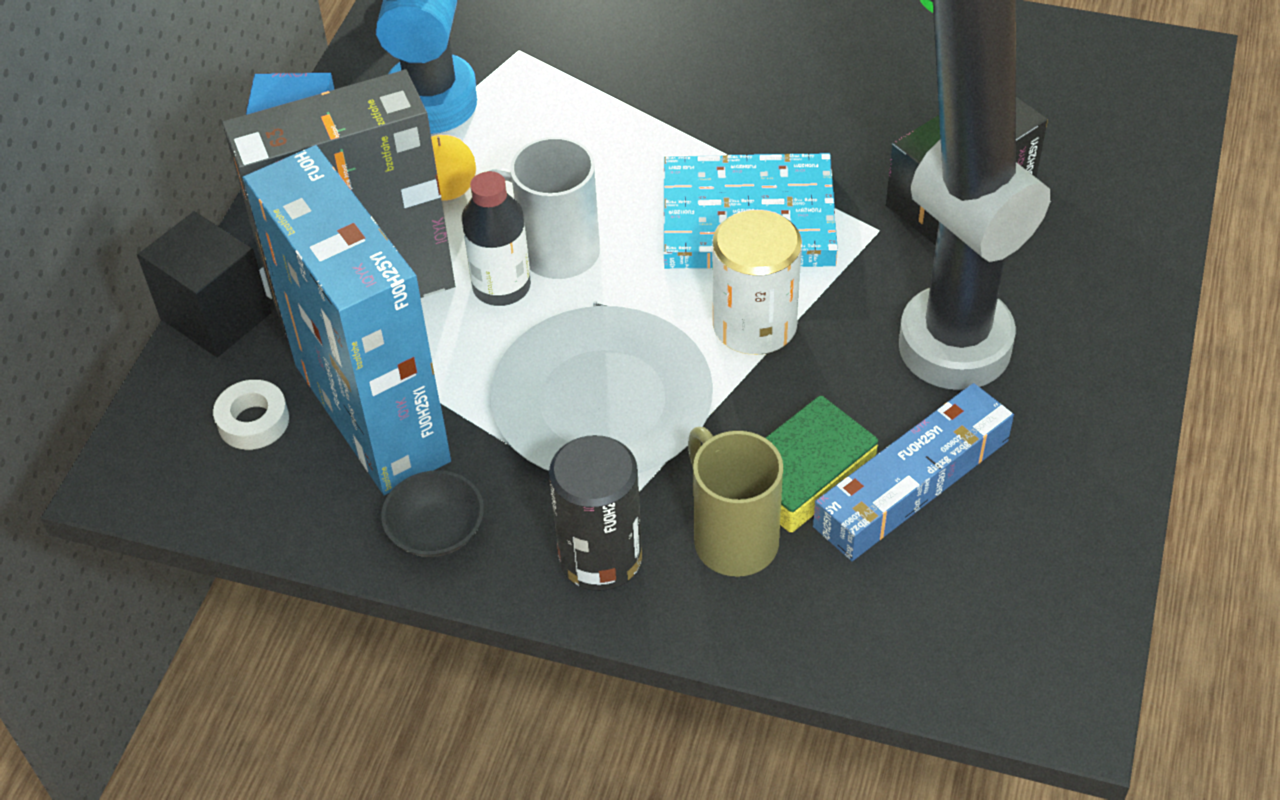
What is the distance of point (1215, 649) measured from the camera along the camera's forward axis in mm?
2107

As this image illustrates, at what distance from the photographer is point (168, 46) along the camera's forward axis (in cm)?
182.5

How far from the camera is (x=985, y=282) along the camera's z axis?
1.447 m

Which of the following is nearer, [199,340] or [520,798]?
[199,340]

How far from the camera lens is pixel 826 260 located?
1609 millimetres

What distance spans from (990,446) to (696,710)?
28.42 inches

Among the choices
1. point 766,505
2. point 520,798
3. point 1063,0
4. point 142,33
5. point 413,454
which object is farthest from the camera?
point 1063,0

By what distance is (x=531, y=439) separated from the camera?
4.887 ft

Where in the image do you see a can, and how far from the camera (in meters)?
(596, 512), 1.323 meters

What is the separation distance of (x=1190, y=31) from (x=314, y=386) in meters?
0.941

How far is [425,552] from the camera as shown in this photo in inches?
55.40

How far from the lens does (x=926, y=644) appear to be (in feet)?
4.501

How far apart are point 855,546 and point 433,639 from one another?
2.844ft

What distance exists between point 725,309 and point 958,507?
0.256m

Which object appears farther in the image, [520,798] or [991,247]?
[520,798]

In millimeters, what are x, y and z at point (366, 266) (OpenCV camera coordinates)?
(-201, -98, 1320)

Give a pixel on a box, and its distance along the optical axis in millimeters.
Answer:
(744, 188), 1648 millimeters

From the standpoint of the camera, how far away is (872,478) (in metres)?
1.424

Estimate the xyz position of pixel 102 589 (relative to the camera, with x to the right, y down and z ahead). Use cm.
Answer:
(-57.7, 20.3, 193.2)
